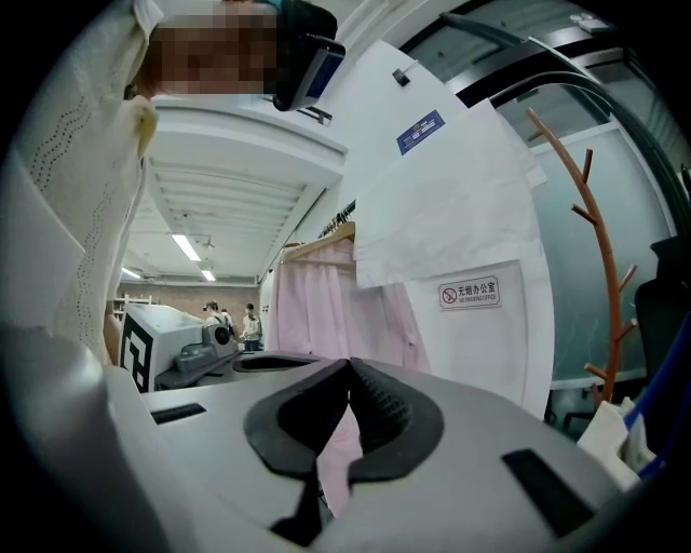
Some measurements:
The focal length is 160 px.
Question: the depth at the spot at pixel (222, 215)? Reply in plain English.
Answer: Its depth is about 2.006 m.

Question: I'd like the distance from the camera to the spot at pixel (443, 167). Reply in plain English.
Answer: The depth is 0.248 m.

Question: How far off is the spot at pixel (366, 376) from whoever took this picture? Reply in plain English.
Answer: Around 0.093 m.

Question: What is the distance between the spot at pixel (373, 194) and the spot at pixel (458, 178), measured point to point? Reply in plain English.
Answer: It's about 0.236 m.

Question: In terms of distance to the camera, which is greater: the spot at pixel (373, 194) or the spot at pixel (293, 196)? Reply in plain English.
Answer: The spot at pixel (293, 196) is the farther one.

